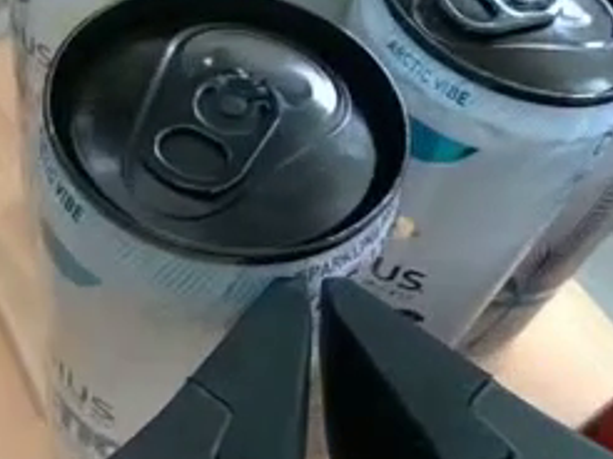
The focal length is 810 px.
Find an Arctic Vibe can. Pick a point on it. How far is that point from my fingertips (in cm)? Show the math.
Where the fingertips would meet: pixel (327, 319), depth ≈ 10.9 cm
Arctic Vibe can: pixel (507, 23), depth ≈ 14.3 cm
Ahead = object depth - fingertip depth = 14.3 - 10.9 = 3.4 cm
Right of the fingertips ≈ 3.5 cm
Down from the fingertips ≈ -4.6 cm
Straight-line distance = sqrt(ahead^2 + right^2 + down^2) = sqrt(3.4^2 + 3.5^2 + (-4.6)^2) = 6.7 cm
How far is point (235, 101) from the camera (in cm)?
12.1
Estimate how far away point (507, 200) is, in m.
0.149
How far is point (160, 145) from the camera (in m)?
0.115
